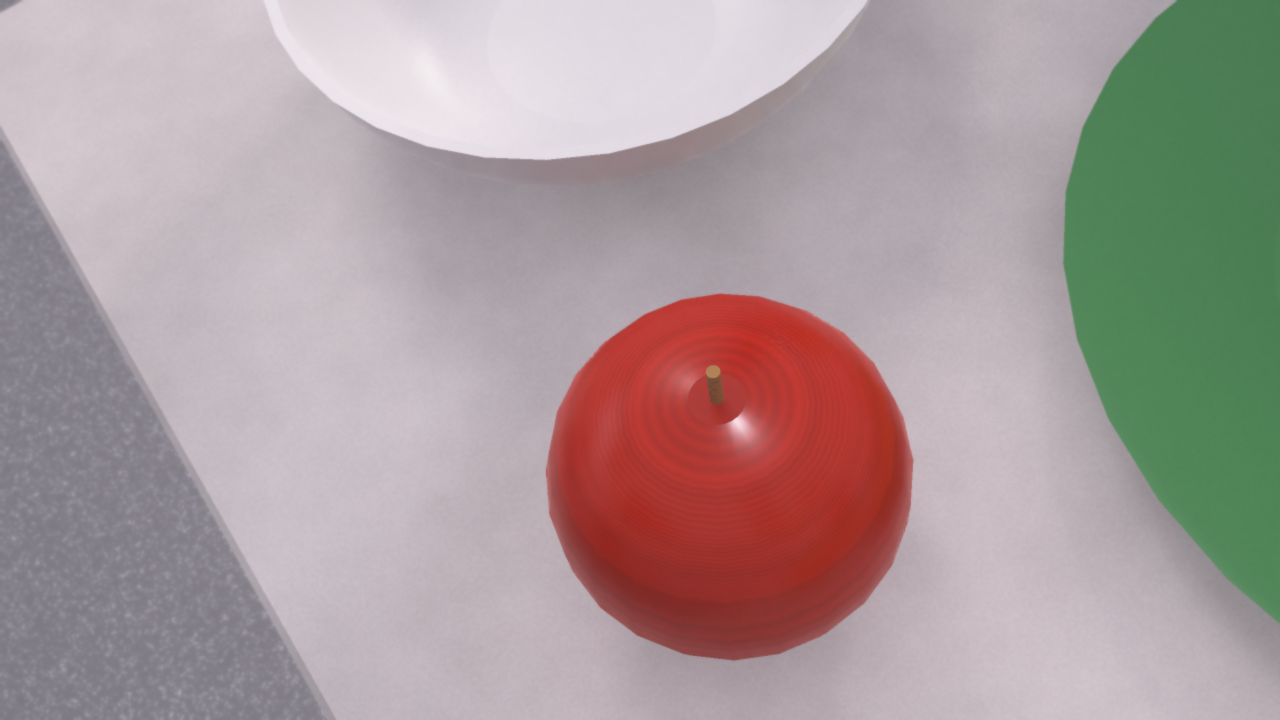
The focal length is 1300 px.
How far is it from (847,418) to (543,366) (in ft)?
0.34

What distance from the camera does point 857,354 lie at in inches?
9.68

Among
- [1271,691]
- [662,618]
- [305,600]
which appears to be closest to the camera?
[662,618]

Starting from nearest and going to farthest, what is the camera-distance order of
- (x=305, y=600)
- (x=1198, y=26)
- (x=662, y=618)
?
(x=662, y=618)
(x=305, y=600)
(x=1198, y=26)

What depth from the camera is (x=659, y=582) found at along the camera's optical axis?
0.757 ft

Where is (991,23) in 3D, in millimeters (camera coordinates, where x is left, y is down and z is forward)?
(-95, -91, 350)

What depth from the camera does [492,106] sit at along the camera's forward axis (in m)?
0.35

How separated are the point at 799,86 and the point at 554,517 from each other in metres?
0.12

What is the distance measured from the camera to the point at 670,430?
0.752 feet

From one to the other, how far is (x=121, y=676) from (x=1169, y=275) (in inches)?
34.05

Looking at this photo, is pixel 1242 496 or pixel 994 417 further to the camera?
pixel 994 417

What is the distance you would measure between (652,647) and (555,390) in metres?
0.07

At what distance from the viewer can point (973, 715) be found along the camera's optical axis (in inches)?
10.37

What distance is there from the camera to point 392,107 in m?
0.33

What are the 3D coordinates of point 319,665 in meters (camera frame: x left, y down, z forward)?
(0.070, 0.067, 0.285)

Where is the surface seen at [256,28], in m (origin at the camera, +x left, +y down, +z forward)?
(0.113, -0.098, 0.382)

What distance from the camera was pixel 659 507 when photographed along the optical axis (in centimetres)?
22.7

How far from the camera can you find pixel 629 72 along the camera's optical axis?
351 millimetres

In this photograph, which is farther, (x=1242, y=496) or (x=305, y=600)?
(x=305, y=600)

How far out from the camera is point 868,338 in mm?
308

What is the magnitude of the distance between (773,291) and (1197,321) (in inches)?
3.79

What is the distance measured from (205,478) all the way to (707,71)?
166mm

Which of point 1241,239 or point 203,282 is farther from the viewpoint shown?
point 203,282
